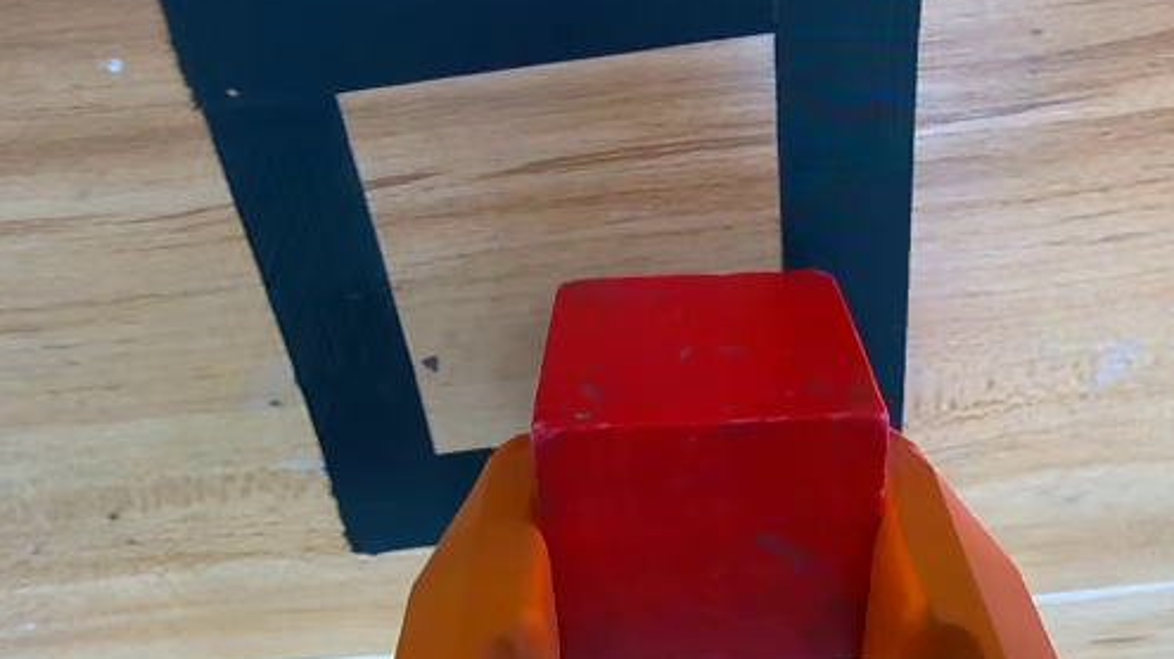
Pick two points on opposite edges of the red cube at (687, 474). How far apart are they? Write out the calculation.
Physical span ~ 3.9 cm
Edges: (536, 480), (882, 467)
Span in pixels = sqrt((882 - 536)**2 + (480 - 467)**2) = 346 px
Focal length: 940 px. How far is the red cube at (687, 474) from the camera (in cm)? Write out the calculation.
Distance = focal length * physical span / span in pixels = 940 * 3.9 / 346 = 10.6 cm
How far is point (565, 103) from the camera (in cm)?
13.3
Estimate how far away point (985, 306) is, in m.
0.151
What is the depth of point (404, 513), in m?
0.171
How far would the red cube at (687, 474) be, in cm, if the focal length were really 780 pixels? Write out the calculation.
Distance = focal length * physical span / span in pixels = 780 * 3.9 / 346 = 8.8 cm
